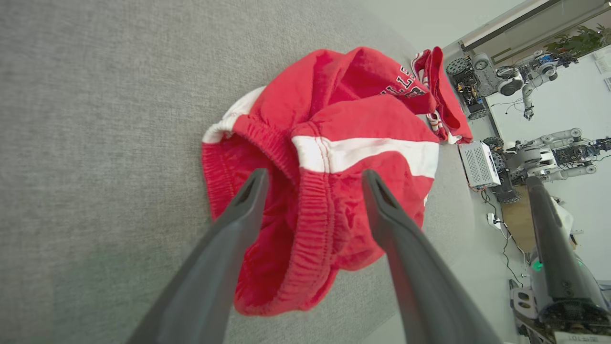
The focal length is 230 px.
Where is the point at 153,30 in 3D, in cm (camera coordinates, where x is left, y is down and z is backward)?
(9.1, -8.0, -13.6)

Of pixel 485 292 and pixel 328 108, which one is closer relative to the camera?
pixel 328 108

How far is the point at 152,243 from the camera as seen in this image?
114mm

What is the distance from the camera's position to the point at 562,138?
1.912m

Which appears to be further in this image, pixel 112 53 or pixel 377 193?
pixel 112 53

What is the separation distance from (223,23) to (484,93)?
3.034 meters

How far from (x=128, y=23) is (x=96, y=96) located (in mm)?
50

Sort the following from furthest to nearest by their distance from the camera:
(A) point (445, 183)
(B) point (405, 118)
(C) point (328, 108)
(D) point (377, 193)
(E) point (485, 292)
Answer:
(E) point (485, 292) > (A) point (445, 183) > (B) point (405, 118) > (C) point (328, 108) > (D) point (377, 193)

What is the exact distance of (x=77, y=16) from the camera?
112mm

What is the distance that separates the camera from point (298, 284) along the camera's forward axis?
99mm

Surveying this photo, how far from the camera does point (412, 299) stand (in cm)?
6.0

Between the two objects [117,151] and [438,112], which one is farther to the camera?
[438,112]

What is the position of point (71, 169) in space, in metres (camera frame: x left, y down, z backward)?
(0.104, 0.003, -0.099)

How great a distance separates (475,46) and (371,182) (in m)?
4.529

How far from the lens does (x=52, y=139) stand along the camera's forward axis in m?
0.097

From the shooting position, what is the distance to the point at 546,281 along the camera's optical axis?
0.545 feet

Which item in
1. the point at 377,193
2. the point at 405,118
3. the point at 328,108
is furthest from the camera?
the point at 405,118

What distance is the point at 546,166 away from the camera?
185.2 cm

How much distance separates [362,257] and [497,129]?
3.584m

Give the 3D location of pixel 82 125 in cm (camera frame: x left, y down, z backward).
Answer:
(10.4, -1.8, -10.5)

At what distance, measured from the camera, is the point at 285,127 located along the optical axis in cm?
14.2

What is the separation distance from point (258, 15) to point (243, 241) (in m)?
0.198

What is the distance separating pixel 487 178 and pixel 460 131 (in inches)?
57.09
